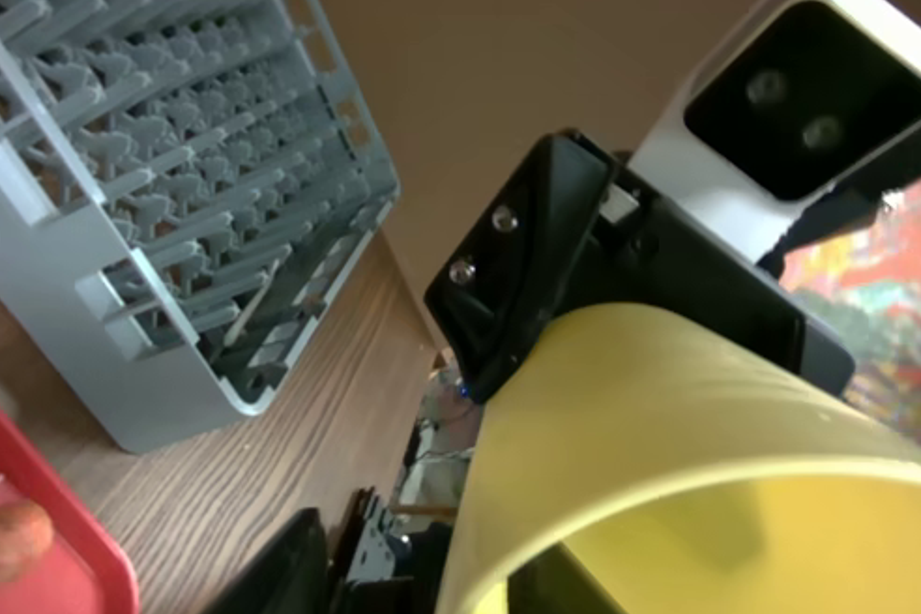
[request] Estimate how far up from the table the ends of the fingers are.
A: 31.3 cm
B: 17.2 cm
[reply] A: 31.3 cm
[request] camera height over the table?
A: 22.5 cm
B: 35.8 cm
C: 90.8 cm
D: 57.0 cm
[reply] B: 35.8 cm
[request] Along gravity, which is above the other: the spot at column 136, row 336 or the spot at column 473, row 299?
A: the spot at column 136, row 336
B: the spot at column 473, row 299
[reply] B: the spot at column 473, row 299
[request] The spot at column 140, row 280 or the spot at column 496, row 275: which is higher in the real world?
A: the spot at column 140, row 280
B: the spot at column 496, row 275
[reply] B: the spot at column 496, row 275
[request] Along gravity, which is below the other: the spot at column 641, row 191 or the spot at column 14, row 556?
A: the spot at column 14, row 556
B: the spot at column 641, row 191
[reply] A: the spot at column 14, row 556
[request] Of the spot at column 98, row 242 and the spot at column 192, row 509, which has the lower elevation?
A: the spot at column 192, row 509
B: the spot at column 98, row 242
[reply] A: the spot at column 192, row 509
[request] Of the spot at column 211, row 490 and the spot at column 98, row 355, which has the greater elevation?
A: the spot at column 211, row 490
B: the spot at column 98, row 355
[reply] B: the spot at column 98, row 355
